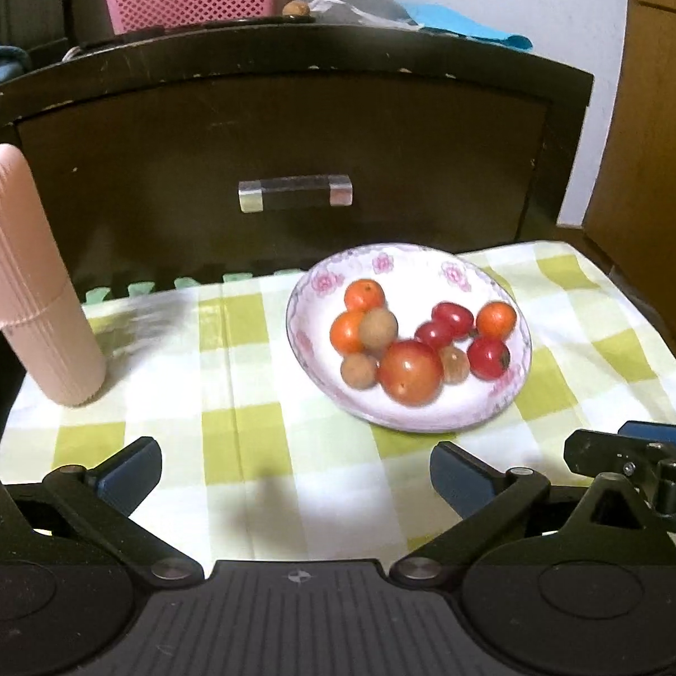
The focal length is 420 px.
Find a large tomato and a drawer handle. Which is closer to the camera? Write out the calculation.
Large tomato: pixel (410, 372), depth ≈ 26.1 cm
Drawer handle: pixel (293, 192), depth ≈ 31.7 cm
Compare the depths: 26.1 < 31.7
Answer: large tomato
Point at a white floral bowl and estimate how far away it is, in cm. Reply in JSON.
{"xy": [417, 261], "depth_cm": 35.6}
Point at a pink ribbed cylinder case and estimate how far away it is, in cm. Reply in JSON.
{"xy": [19, 272], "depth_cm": 19.8}
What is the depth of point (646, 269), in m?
0.637
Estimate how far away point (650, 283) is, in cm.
63.2
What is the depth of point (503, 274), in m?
0.370
